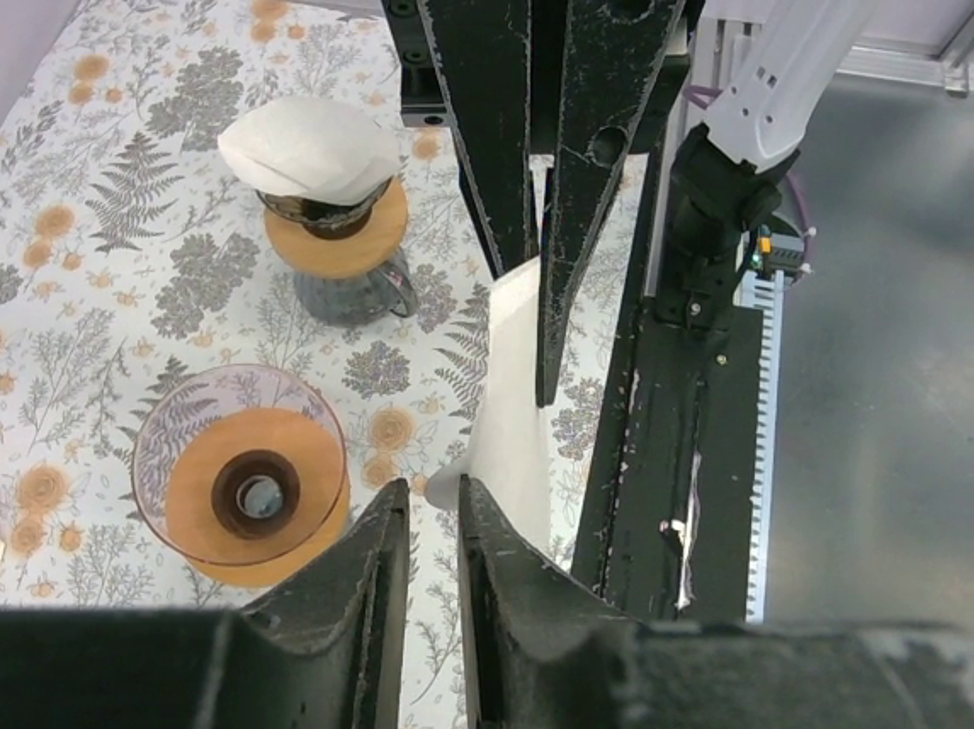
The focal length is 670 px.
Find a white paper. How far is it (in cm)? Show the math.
Location: (315, 148)
Edges: (222, 134), (398, 162)
Size in pixels = √((398 - 222)² + (162 - 134)²) = 178 px
Actual size ≈ 13.0 cm
Depth = focal length × actual size / size in pixels = 670 × 13.0 / 178 = 48.9 cm
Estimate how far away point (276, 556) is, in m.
0.414
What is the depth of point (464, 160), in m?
0.156
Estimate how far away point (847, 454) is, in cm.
57.6
